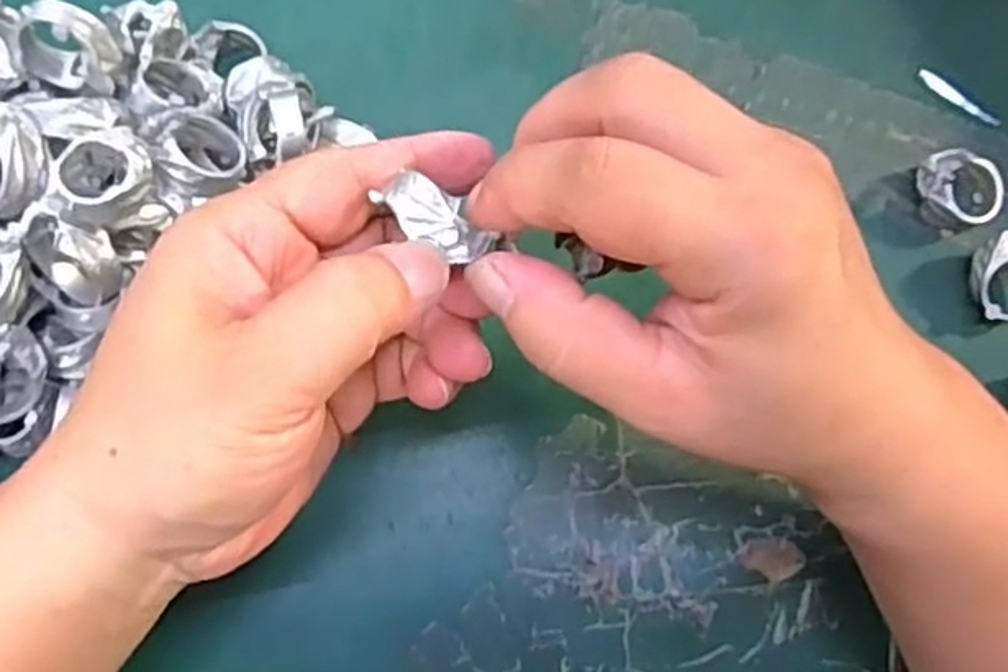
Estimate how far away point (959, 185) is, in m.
0.30
